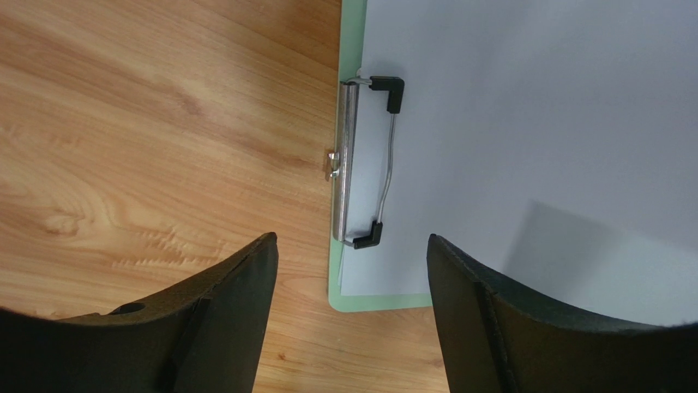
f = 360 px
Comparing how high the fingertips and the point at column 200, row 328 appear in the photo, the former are higher.
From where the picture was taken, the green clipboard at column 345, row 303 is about 25 cm away.
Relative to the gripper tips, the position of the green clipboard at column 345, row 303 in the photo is lower.
